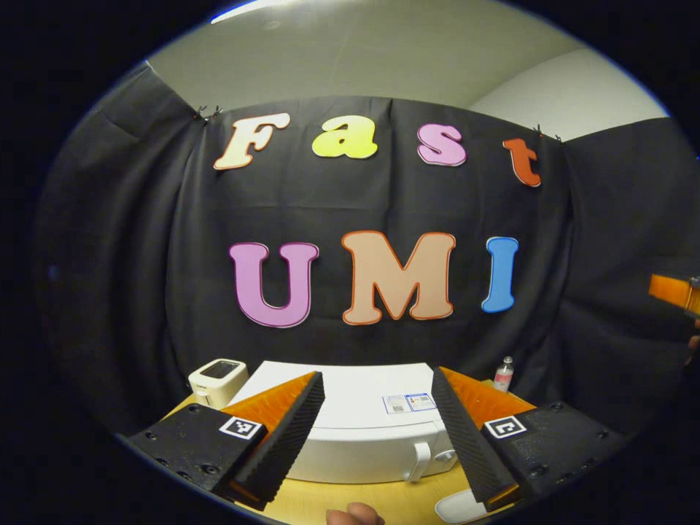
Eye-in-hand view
Prompt: As seen in the photo, which lies farther from the camera: the point at <397, 383> or the point at <466, 232>?
Response: The point at <466, 232>

Prompt: The point at <217, 138> is how far from the camera?
Response: 73 centimeters

Prompt: What distance separates the point at <190, 315> from the camera?
Response: 63 centimeters

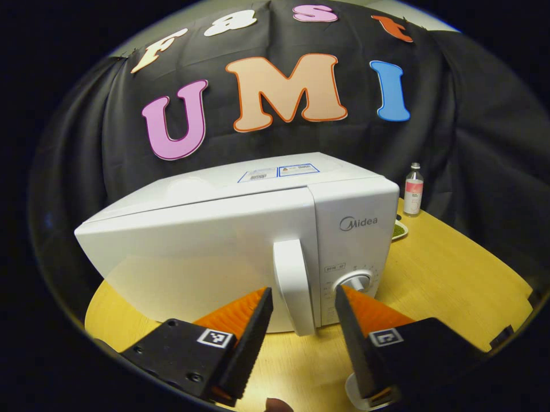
Prompt: As seen in the photo, which lies farther from the camera: the point at <272, 209> or the point at <222, 335>?
Response: The point at <272, 209>

Prompt: The point at <368, 195> is how far from the camera?
Response: 11 centimeters

Prompt: What distance separates the point at <314, 187> from the camera?
Response: 13 centimeters

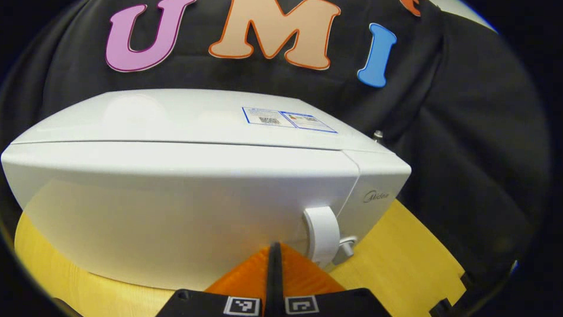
Prompt: As seen in the photo, which lies farther from the camera: the point at <286, 55> or the point at <293, 147>?
Response: The point at <286, 55>

Prompt: The point at <423, 219> is how far from the camera?
Response: 74 centimeters

Prompt: What distance separates the point at <316, 71> from the camera?
Response: 48 centimeters

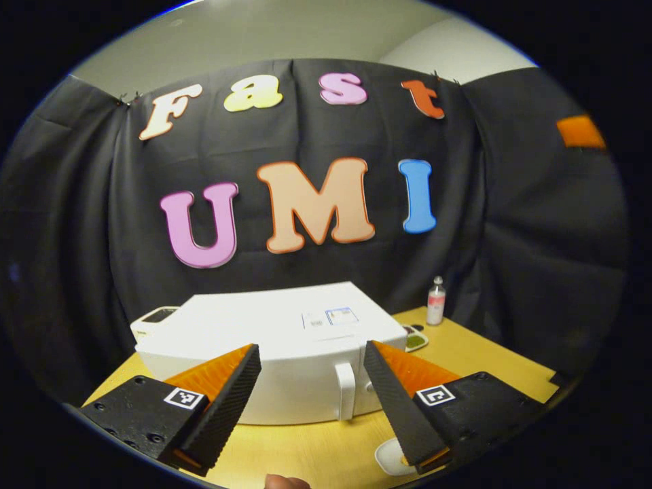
Prompt: As seen in the photo, which lies farther from the camera: the point at <160, 171> or the point at <409, 98>?
Response: The point at <409, 98>

Prompt: The point at <458, 130> is how far from the camera?
Response: 66 centimeters

Prompt: What distance separates the point at <319, 210> from the camera?
Response: 62 centimeters

